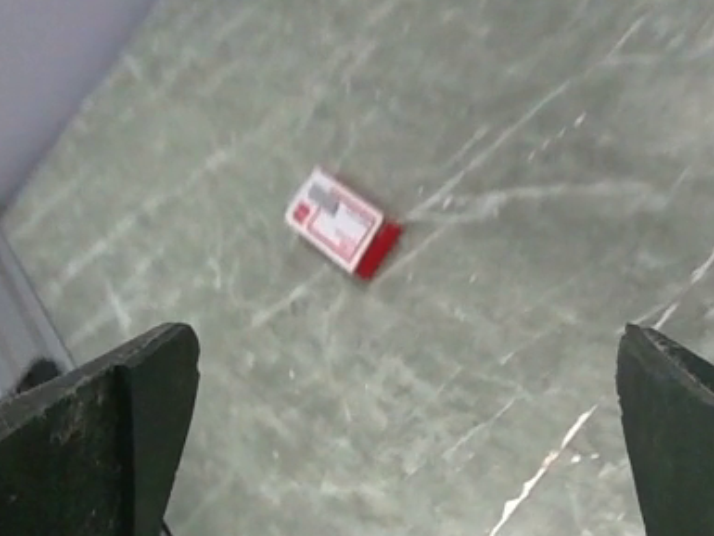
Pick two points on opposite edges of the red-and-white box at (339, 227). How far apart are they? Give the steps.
Actual span ≈ 3.9 cm
Opposite edges: (321, 251), (363, 197)
Span in pixels = sqrt((363 - 321)^2 + (251 - 197)^2) = 68 px
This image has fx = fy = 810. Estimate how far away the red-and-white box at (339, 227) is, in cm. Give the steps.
Distance = focal length * actual span / span in pixels = 810 * 3.9 / 68 = 46.5 cm
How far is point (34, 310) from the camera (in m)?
0.60
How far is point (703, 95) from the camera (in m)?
0.38
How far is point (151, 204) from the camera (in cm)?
57.4
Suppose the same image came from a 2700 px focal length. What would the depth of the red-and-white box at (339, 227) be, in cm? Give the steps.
Distance = focal length * actual span / span in pixels = 2700 * 3.9 / 68 = 154.9 cm
